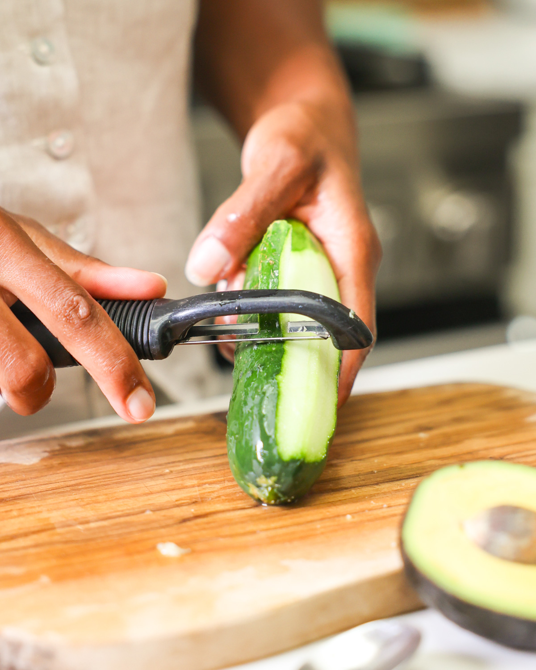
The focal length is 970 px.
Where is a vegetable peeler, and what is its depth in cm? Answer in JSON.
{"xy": [191, 310], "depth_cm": 43.3}
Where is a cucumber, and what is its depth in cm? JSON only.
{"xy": [283, 376], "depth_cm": 42.5}
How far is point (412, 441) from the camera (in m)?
0.505
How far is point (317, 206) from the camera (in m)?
0.526
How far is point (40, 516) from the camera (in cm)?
43.5
